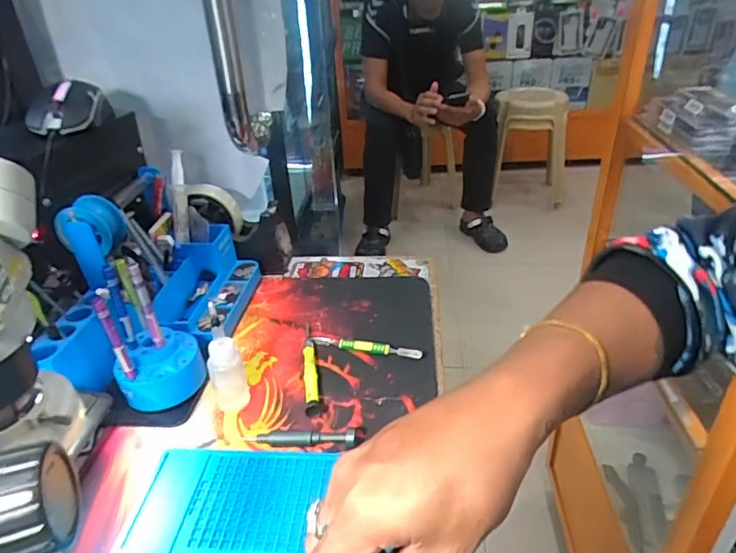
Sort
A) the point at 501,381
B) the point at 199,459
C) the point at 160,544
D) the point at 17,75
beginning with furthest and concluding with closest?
the point at 17,75 > the point at 199,459 > the point at 160,544 > the point at 501,381

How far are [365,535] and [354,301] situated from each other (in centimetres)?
39.4

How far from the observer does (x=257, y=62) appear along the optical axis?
627mm

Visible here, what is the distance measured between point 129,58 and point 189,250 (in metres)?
0.256

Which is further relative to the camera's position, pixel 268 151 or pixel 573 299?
pixel 268 151

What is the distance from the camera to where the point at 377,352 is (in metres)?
0.533

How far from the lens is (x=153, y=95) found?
67.9 cm

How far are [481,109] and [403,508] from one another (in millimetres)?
1842

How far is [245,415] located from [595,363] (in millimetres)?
321

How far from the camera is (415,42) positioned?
2.011m

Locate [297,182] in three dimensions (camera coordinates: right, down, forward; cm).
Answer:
(-30.2, -40.3, 225.1)

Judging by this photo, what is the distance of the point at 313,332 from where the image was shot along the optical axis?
0.576 meters

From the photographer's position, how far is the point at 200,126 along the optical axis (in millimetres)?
704

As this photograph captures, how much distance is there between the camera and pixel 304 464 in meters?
0.430

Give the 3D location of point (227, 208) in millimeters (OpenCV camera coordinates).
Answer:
(-178, -87, 668)

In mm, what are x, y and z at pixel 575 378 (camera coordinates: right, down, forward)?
(108, 53, 275)

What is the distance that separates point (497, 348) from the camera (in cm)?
182.2

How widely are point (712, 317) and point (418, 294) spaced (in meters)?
0.336

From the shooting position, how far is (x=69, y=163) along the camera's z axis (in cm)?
52.0

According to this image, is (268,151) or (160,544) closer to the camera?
(160,544)

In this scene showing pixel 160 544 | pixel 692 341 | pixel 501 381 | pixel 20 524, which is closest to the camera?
pixel 20 524

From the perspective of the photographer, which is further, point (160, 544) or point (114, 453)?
point (114, 453)

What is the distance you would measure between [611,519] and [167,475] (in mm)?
908
